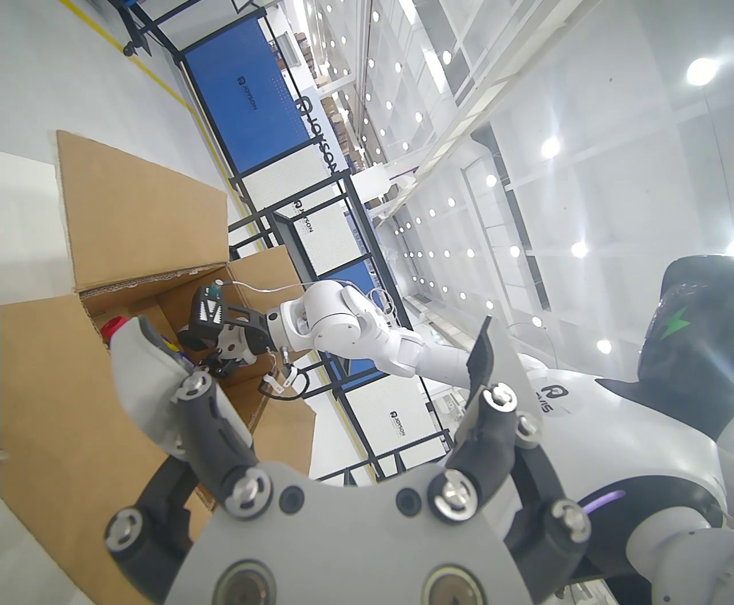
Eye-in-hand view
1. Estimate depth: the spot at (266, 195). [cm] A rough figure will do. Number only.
313
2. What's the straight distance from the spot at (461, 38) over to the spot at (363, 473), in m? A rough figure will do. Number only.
6.23
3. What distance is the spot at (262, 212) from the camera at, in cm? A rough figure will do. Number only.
105
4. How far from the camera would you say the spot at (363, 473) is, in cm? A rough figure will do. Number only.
317
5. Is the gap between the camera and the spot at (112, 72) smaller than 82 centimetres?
no
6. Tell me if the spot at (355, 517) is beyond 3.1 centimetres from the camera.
yes
